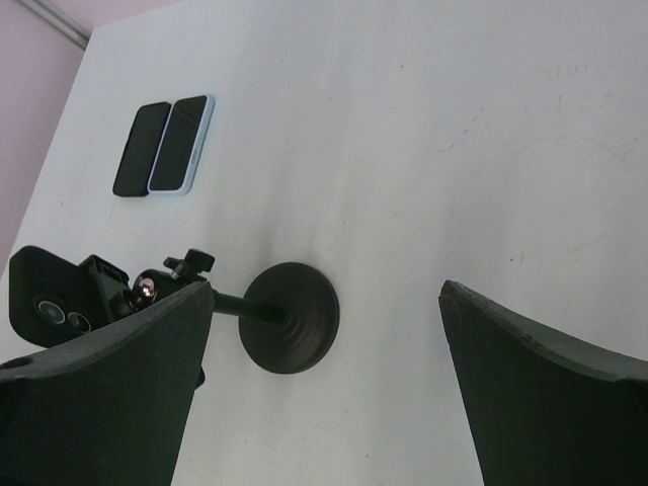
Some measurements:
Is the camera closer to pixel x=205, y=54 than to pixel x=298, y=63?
No

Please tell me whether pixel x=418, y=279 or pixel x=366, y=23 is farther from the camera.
Pixel x=366, y=23

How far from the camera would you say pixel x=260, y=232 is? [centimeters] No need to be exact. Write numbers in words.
Forty-six centimetres

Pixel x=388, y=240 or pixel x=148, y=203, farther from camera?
Pixel x=148, y=203

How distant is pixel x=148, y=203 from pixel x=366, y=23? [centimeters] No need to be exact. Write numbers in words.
Thirty-eight centimetres

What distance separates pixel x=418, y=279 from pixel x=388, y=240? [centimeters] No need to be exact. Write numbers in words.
Five centimetres

